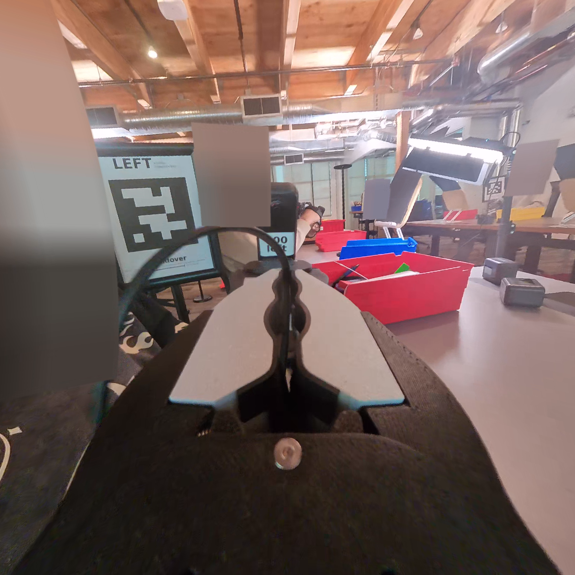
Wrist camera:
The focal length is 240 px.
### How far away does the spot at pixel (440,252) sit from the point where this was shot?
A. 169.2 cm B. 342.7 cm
B

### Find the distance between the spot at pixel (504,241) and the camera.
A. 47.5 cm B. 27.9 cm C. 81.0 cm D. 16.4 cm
C

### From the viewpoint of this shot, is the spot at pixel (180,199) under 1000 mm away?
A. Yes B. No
A

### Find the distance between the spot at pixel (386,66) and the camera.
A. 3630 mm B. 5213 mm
A

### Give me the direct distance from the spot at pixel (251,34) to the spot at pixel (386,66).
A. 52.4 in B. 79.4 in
B

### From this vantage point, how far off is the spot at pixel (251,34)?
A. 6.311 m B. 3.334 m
B

